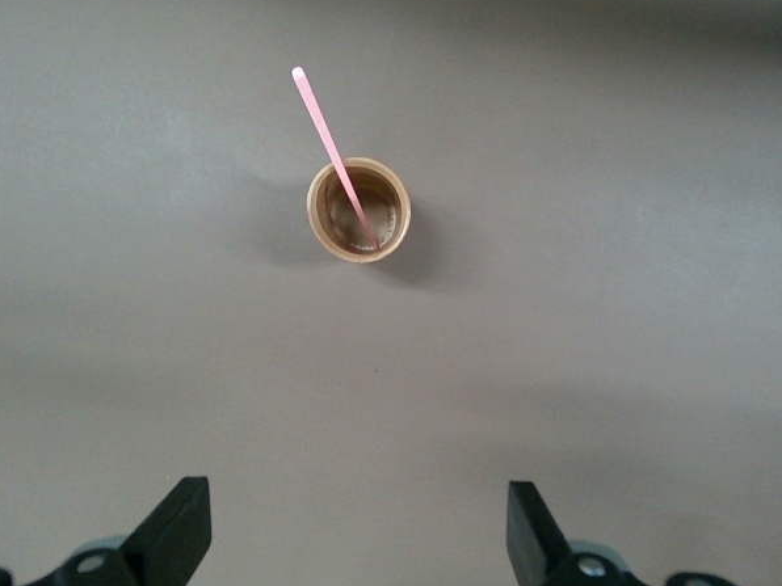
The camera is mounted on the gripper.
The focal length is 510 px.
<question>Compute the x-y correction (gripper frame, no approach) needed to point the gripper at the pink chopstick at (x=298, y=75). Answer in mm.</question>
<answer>left 48 millimeters, then up 184 millimeters</answer>
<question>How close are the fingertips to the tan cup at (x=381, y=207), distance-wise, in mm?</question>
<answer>383 millimeters</answer>
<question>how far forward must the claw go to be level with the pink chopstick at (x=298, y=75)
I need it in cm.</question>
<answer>17.0 centimeters</answer>
